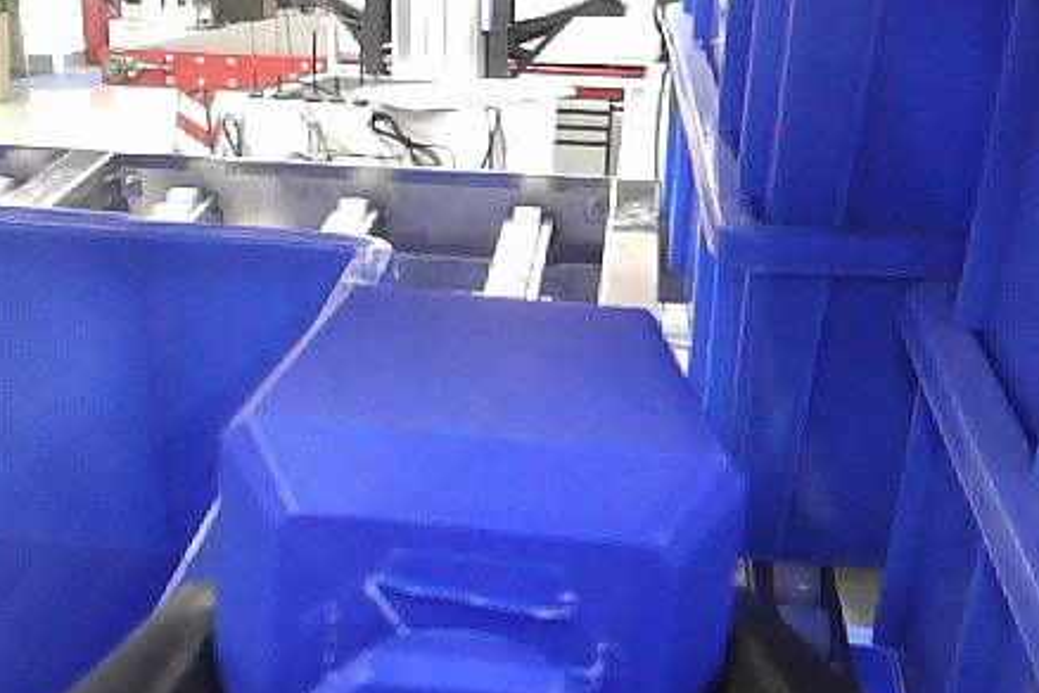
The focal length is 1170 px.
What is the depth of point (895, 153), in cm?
44.7
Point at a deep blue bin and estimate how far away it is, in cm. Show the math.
Pixel: (482, 499)
Edge pixels: (224, 588), (727, 633)
Apparent size = √((727 - 224)² + (633 - 588)²) = 505 px
True size ≈ 4.3 cm
Depth = focal length · true size / apparent size = 1170 · 4.3 / 505 = 10.0 cm
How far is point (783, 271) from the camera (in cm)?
45.9
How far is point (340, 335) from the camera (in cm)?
13.0
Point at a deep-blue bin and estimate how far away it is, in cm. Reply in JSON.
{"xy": [999, 563], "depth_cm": 32.1}
